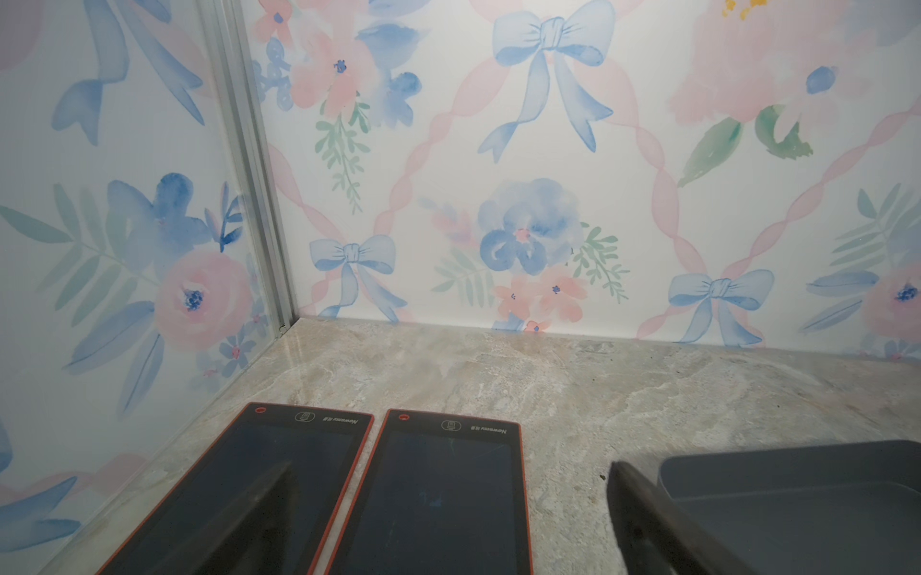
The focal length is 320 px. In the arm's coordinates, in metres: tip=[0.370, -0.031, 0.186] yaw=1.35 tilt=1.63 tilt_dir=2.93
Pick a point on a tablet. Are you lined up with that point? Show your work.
Tablet: at (439, 508)
Where the gripper would land, going straight down: below the image
Error right in the image ≈ -0.010 m
Error up in the image ≈ 0.109 m
Image right, in the arm's axes = (cos(yaw), sin(yaw)) = (cos(1.35), sin(1.35)) = (0.219, 0.976)
Image up, in the arm's axes = (-sin(yaw), cos(yaw)) = (-0.976, 0.219)
Move = error right × image right + error up × image up = -0.010 × (0.219, 0.976) + 0.109 × (-0.976, 0.219) = (-0.109, 0.014) m
New position = tip + move = (0.370, -0.031) + (-0.109, 0.014) = (0.261, -0.017) m
Distance to move = √((-0.109)² + 0.014²) = 0.110 m
Lined up (within 0.02 m)? 0.110 ≥ 0.02, so no
